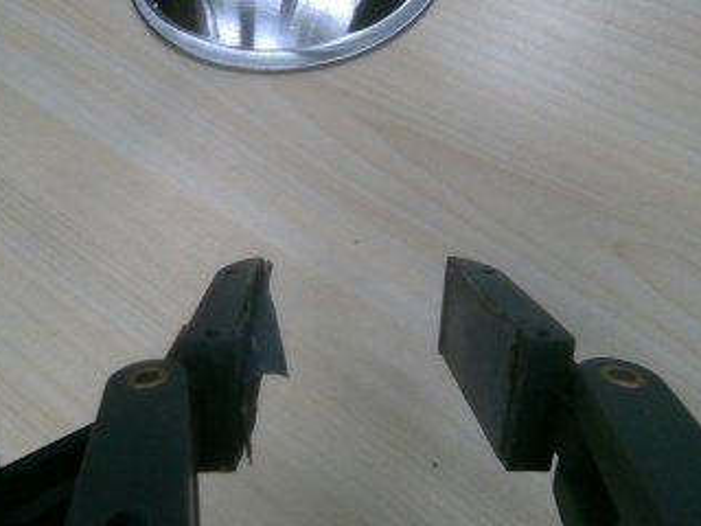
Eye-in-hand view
the point at (125, 36) depth beyond the point at (417, 459) ... 5.7 cm
the point at (408, 483) z-depth ... 14.6 cm
range to the point at (161, 79) ... 19.7 cm
the point at (408, 483) → the point at (27, 31) length ... 24.7 cm
the point at (417, 459) / the point at (507, 242) distance ... 8.1 cm
